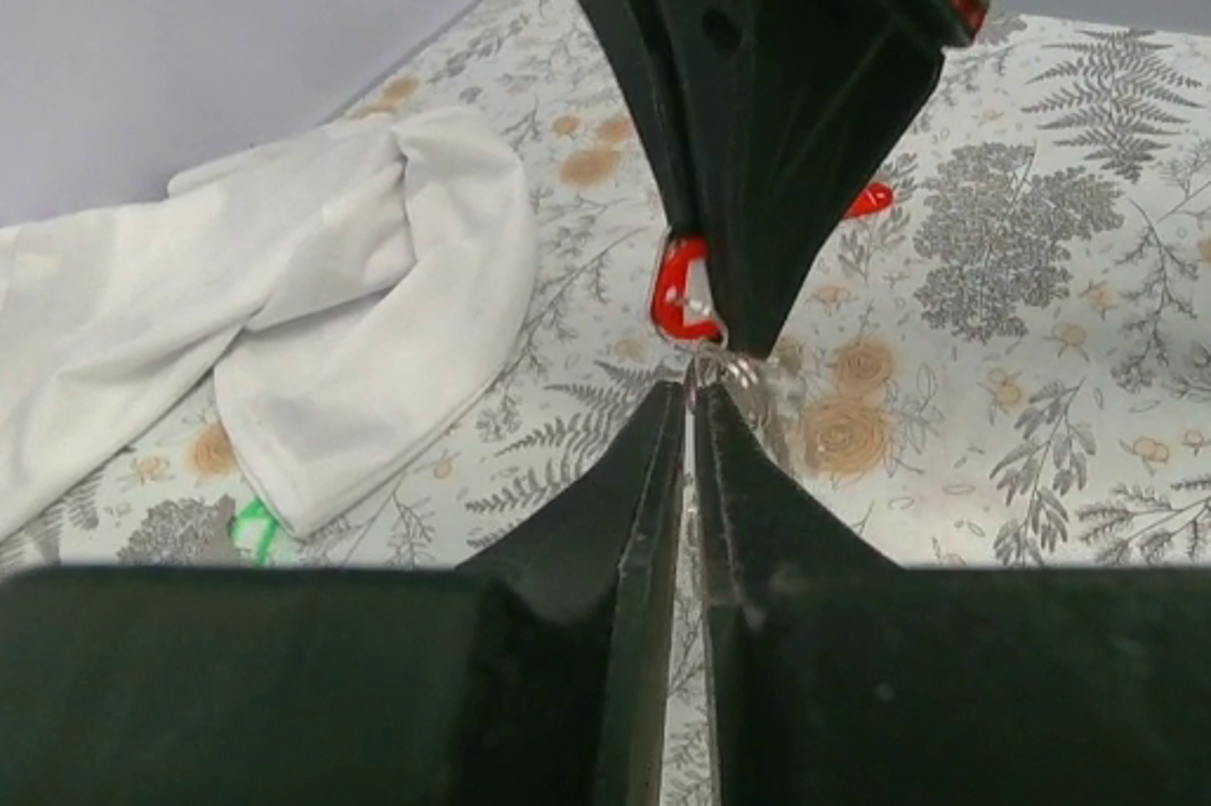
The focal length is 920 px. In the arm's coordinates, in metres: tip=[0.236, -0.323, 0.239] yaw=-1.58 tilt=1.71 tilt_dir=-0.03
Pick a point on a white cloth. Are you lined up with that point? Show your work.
White cloth: pixel (342, 267)
Going straight down, the gripper lands: below the picture
Error right in the picture ≈ -0.225 m
Error up in the picture ≈ 0.284 m
Picture right, in the arm's axes = (cos(yaw), sin(yaw)) = (cos(-1.58), sin(-1.58)) = (-0.009, -1.000)
Picture up, in the arm's axes = (-sin(yaw), cos(yaw)) = (1.000, -0.009)
Move = error right × picture right + error up × picture up = -0.225 × (-0.009, -1.000) + 0.284 × (1.000, -0.009) = (0.286, 0.222) m
New position = tip + move = (0.236, -0.323) + (0.286, 0.222) = (0.522, -0.101) m
Length of the move = √(0.286² + 0.222²) = 0.362 m
Lined up (within 0.02 m)? 0.362 ≥ 0.02, so no
